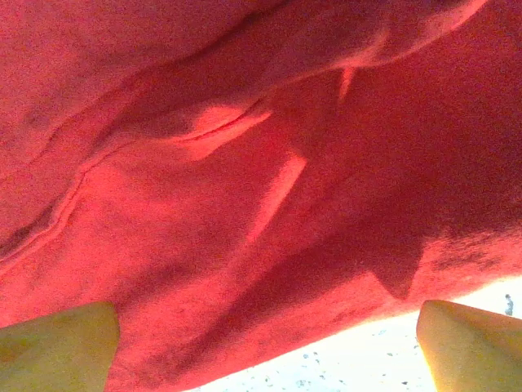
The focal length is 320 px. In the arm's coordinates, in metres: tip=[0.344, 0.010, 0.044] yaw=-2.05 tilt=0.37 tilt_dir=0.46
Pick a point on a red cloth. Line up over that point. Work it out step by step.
Red cloth: pixel (259, 175)
Going straight down, the gripper lands at: (289, 274)
Offset right in the image ≈ -0.011 m
Offset up in the image ≈ 0.036 m
Image right, in the arm's axes = (cos(yaw), sin(yaw)) = (cos(-2.05), sin(-2.05)) = (-0.461, -0.887)
Image up, in the arm's axes = (-sin(yaw), cos(yaw)) = (0.887, -0.461)
Move = offset right × image right + offset up × image up = -0.011 × (-0.461, -0.887) + 0.036 × (0.887, -0.461) = (0.037, -0.007) m
New position = tip + move = (0.344, 0.010) + (0.037, -0.007) = (0.381, 0.003) m
Distance to move = √(0.037² + (-0.007)²) = 0.038 m
Lined up already (within 0.02 m)? 0.038 ≥ 0.02, so no
